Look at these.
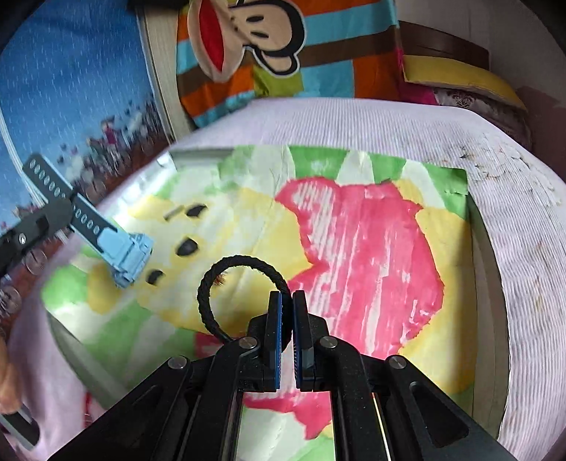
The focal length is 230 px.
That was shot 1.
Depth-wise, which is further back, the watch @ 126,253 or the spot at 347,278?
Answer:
spot at 347,278
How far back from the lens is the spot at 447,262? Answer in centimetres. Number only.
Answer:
14.4
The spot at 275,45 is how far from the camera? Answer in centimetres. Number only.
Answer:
95.2
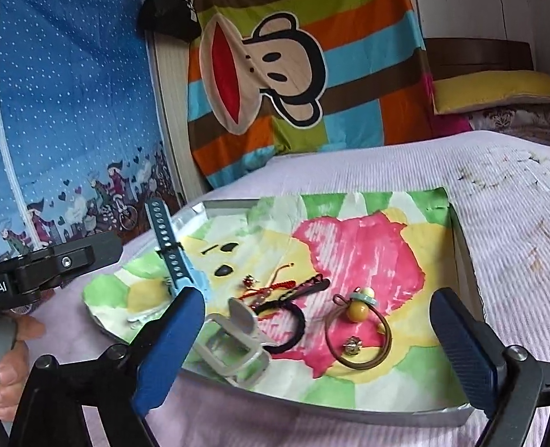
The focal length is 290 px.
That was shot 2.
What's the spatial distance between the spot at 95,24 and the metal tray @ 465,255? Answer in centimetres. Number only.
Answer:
132.6
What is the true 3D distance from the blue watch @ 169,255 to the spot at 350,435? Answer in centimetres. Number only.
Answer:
20.4
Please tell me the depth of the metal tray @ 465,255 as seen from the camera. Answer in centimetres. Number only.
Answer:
21.6
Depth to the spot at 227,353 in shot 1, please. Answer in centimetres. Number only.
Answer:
7.0
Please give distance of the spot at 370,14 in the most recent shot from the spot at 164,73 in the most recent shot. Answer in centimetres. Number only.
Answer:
110.0
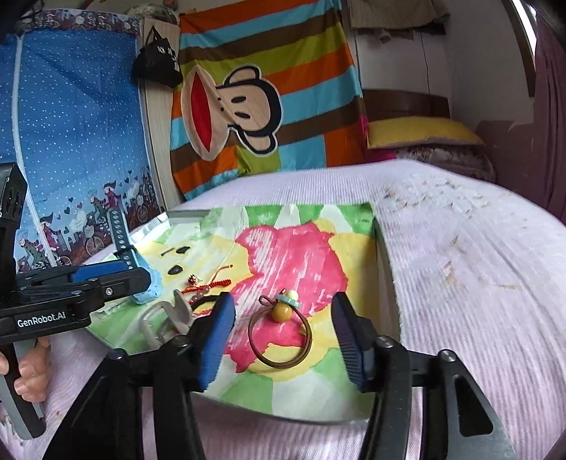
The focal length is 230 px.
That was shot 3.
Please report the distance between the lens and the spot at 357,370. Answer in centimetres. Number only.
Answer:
6.8
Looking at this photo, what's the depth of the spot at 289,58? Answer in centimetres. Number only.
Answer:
125.7
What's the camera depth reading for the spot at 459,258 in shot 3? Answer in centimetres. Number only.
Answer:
19.3
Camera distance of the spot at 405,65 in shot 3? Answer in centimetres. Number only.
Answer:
113.9
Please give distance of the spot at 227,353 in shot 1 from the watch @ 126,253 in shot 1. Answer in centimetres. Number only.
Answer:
10.3
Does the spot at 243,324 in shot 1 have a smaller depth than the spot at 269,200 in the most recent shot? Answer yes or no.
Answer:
yes
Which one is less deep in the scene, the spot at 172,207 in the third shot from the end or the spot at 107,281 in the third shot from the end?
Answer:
spot at 107,281 in the third shot from the end
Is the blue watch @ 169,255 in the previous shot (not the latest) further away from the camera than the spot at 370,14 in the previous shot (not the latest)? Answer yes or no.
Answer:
no
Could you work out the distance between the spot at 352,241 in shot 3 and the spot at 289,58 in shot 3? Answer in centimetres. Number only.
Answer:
156.0
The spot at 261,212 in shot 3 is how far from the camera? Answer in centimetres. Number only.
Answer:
32.6
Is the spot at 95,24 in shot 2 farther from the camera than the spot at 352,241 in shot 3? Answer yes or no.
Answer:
yes
